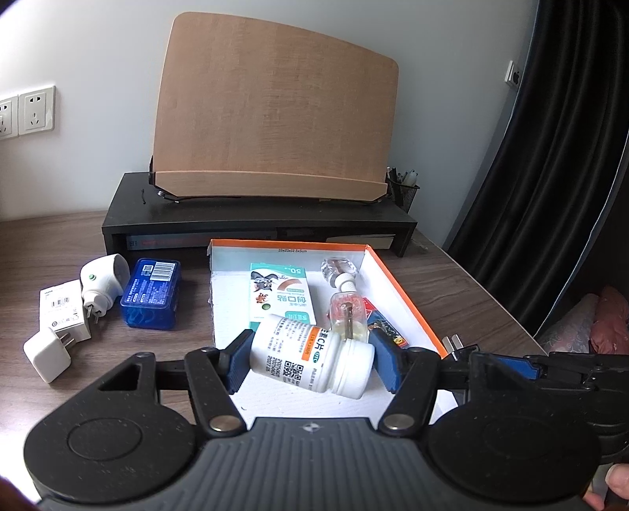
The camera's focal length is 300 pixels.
**Question:** Now determine: the spot at column 237, row 162 or the spot at column 533, row 170, which is farther from the camera?
**Answer:** The spot at column 533, row 170

**Question:** Now determine: the spot at column 414, row 250 or the spot at column 513, row 463, which is farther from the camera?
**Answer:** The spot at column 414, row 250

**Question:** Now determine: the spot at column 98, row 235 or the spot at column 533, row 249, which is farther from the camera?
**Answer:** The spot at column 533, row 249

**Question:** Depth of the spot at column 468, row 316 from the viewer?
**Answer:** 43.7 cm

**Question:** how far away is the spot at column 98, row 235 from the spot at column 468, row 316
**Answer:** 63.1 cm

